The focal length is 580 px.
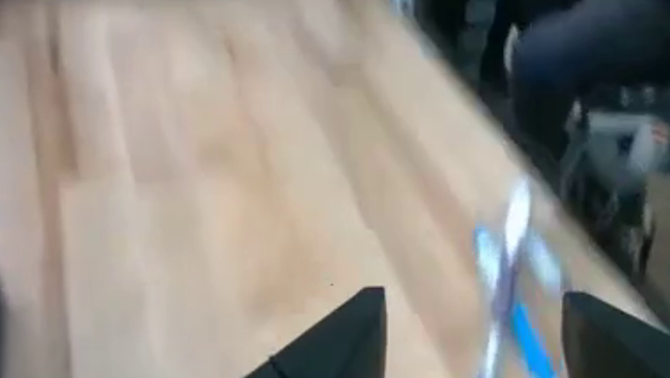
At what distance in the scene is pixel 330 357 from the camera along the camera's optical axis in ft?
0.25

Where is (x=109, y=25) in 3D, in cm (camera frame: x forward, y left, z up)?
(55.3, 19.8, 14.5)

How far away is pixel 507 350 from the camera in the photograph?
0.32 meters

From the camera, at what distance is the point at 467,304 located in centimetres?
34.1

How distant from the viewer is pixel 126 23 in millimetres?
558

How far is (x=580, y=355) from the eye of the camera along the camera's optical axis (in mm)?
89

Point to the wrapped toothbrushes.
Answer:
[516, 334]

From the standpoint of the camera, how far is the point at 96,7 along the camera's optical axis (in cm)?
57.9

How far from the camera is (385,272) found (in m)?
0.36

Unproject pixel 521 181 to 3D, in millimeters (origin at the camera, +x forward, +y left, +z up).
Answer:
(426, -144, 6)

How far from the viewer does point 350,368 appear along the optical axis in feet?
0.24
